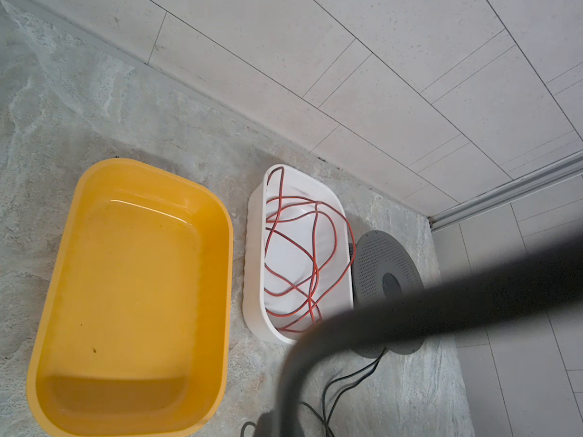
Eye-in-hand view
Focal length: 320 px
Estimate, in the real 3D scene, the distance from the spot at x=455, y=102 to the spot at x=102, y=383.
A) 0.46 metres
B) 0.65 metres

B)

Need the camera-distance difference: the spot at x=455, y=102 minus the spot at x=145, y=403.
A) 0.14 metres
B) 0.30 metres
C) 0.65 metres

B)

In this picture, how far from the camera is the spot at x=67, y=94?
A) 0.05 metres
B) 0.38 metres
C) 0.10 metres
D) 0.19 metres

B)

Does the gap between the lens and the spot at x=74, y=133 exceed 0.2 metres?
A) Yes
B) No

A)

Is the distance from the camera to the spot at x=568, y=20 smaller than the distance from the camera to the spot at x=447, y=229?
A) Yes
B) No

A)

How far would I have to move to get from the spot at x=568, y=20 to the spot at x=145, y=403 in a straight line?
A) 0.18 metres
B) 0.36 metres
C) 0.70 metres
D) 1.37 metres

C)

